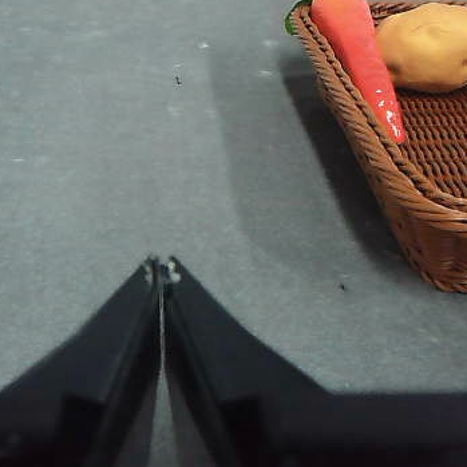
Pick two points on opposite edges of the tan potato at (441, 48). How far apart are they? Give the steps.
Actual size ≈ 6.5 cm
Endpoints: (425, 3), (456, 89)
Size in pixels = sqrt((456 - 425)^2 + (89 - 3)^2) = 91 px
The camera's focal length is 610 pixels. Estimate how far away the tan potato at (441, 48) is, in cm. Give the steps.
Distance from the camera = focal length * actual size / size in pixels = 610 * 6.5 / 91 = 43.6 cm
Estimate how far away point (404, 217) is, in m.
0.271
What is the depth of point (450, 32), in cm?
41.8
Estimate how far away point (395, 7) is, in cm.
46.6
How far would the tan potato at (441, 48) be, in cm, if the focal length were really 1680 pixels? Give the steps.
Distance from the camera = focal length * actual size / size in pixels = 1680 * 6.5 / 91 = 120.0 cm
